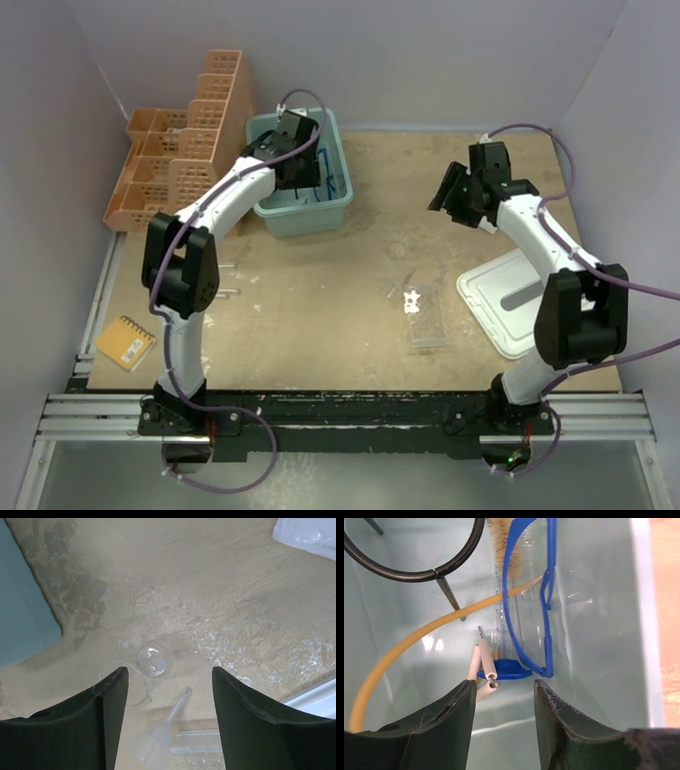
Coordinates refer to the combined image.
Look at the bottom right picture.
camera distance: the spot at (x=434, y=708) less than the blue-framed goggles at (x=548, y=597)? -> yes
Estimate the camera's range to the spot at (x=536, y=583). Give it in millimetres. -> about 243 mm
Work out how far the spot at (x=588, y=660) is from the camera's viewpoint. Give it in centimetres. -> about 18.2 cm
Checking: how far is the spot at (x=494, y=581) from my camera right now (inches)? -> about 9.9 in
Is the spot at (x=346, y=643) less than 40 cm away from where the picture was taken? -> yes
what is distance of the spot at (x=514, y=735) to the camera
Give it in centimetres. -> about 28.1 cm
